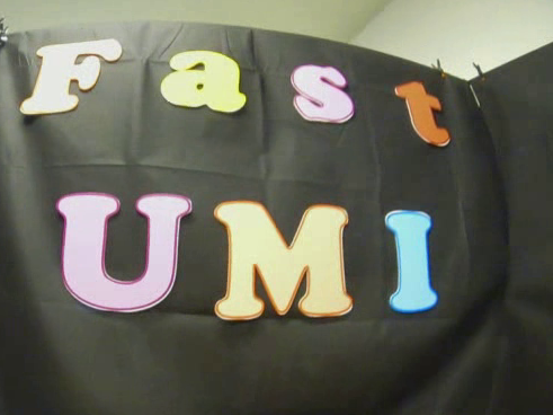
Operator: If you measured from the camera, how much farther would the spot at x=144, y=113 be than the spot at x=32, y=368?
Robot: 10.9 inches, approximately.
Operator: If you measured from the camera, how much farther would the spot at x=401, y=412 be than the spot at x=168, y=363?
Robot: 4.5 inches, approximately.
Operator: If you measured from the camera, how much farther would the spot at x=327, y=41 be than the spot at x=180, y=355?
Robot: 17.5 inches, approximately.
